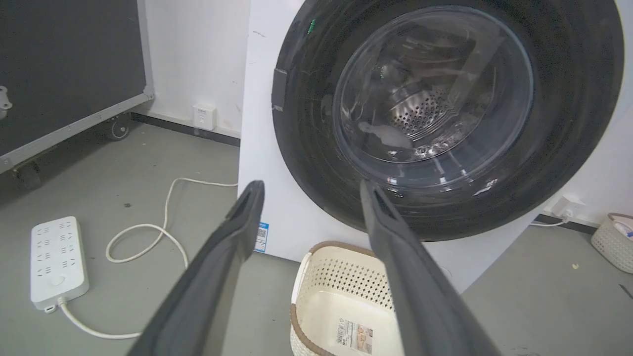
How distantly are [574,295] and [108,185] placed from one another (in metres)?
1.60

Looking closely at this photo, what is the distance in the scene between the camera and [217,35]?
888 millimetres

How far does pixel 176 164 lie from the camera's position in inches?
36.89

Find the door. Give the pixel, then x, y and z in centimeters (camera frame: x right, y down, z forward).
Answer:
[430,98], at (20.5, -12.9, 42.0)

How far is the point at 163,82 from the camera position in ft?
3.35

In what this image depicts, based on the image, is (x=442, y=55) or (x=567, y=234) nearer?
(x=442, y=55)

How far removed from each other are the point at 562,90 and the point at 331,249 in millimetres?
488

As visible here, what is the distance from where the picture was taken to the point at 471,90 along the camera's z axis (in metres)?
0.39

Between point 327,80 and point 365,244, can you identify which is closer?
point 327,80

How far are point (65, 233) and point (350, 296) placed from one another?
28.84 inches

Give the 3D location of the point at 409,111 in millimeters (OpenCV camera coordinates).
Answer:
(173, -111, 439)

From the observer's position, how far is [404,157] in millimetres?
482

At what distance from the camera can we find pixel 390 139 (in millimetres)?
469

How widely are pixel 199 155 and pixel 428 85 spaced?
0.91 metres

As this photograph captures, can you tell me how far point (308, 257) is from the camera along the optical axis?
19.91 inches

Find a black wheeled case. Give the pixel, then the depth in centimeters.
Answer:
[68, 69], 66.1 centimeters

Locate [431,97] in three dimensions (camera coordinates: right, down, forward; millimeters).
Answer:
(206, -131, 419)

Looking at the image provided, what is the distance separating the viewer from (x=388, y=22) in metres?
0.34
